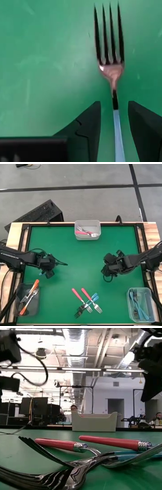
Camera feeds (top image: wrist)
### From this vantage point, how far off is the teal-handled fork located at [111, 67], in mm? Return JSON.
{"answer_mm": 121}

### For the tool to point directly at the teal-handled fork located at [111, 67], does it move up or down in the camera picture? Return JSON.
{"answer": "up"}

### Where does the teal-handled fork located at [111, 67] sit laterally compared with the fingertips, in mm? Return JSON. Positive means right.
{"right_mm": -2}

